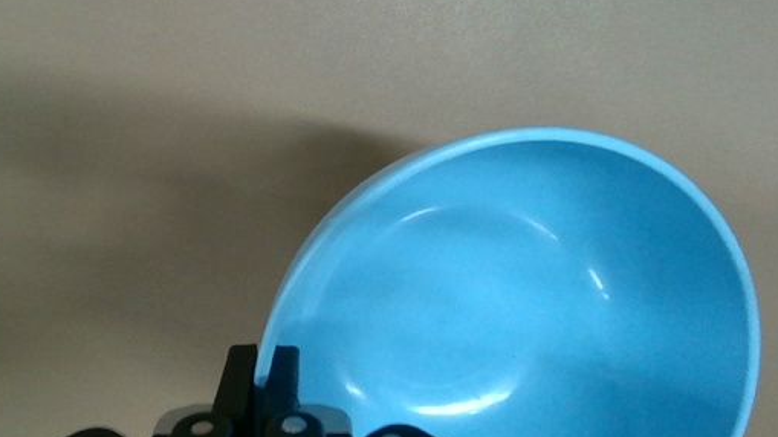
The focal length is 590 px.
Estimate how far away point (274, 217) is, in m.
0.26
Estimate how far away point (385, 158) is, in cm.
25.9
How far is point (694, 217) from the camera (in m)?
0.14
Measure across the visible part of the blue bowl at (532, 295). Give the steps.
Physical size ≈ 11.2 cm
Opposite edges: (316, 230), (755, 382)
Size in the image = √((755 - 316)² + (382 - 230)²) = 465 px
